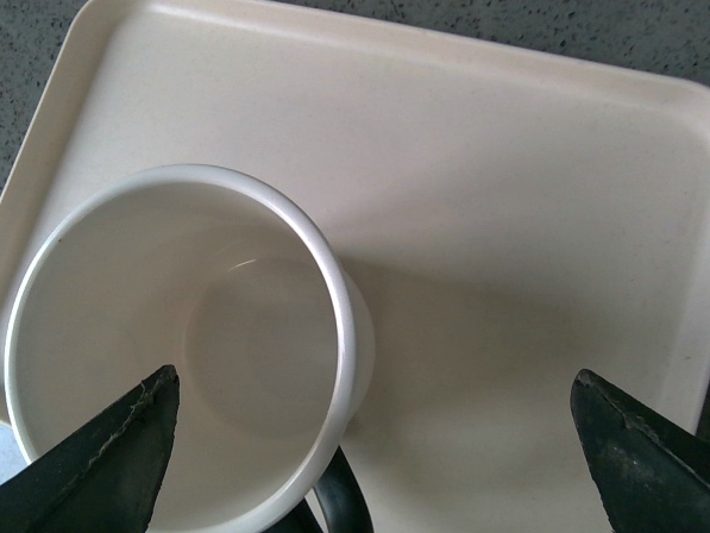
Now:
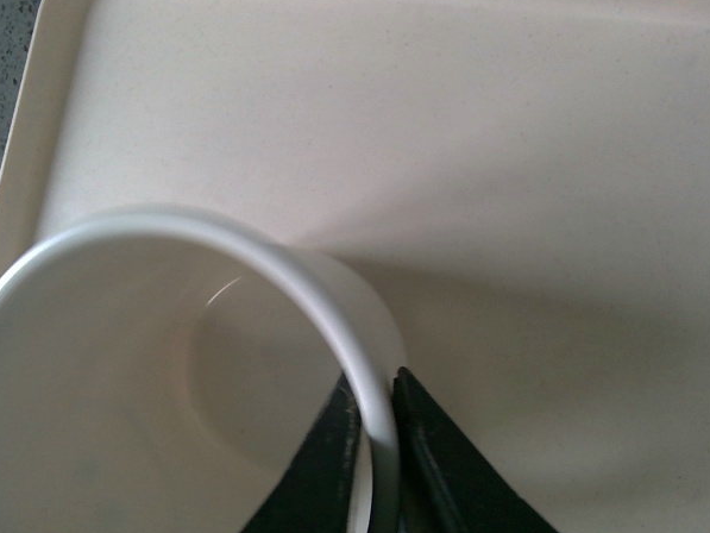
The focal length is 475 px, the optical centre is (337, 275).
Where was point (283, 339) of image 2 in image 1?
[249, 321]
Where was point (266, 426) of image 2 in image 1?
[226, 395]
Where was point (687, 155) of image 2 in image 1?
[587, 197]
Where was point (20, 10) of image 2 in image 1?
[52, 25]
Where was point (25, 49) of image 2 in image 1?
[52, 57]
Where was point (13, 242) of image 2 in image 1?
[18, 220]
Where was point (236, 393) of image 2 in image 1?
[203, 364]
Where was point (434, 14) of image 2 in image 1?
[400, 68]
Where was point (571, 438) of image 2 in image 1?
[481, 420]
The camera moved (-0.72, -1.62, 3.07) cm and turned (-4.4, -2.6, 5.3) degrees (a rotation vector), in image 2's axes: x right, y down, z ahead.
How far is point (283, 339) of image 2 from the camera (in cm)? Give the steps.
Same point in image 1: (249, 321)
Lens distortion: small
With the camera's turn undone = (249, 321) rotated by (4.4, 2.6, -5.3) degrees = (274, 291)
Parallax in y = 291 - 339 = -48 px
Pixels from centre = 291 - 275 = 16 px
Depth = (focal length · move down - pixels from centre · move ahead) / parallax = (475 · (-1.62) - 16 · 3.07) / (-48) = (-769.5 - 49.12) / (-48) = -818.62 / (-48) = 17.1 cm
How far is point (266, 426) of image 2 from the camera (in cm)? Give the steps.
Same point in image 1: (226, 395)
Lens distortion: small
With the camera's turn undone = (226, 395) rotated by (4.4, 2.6, -5.3) degrees = (260, 364)
Parallax in y = 364 - 426 = -62 px
Pixels from centre = 364 - 275 = 89 px
Depth = (focal length · move down - pixels from centre · move ahead) / parallax = (475 · (-1.62) - 89 · 3.07) / (-62) = (-769.5 - 273.23) / (-62) = -1042.73 / (-62) = 16.8 cm
